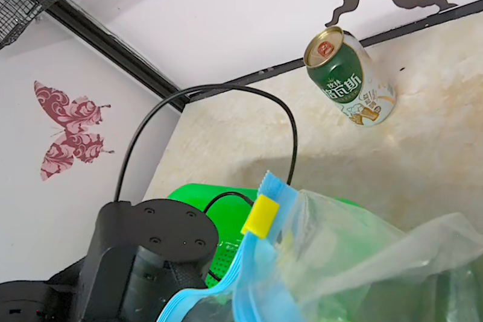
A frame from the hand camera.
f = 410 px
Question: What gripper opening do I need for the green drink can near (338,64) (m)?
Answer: 0.061 m

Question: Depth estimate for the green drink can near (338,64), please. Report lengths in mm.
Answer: 434 mm

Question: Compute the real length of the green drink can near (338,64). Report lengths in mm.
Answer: 122 mm

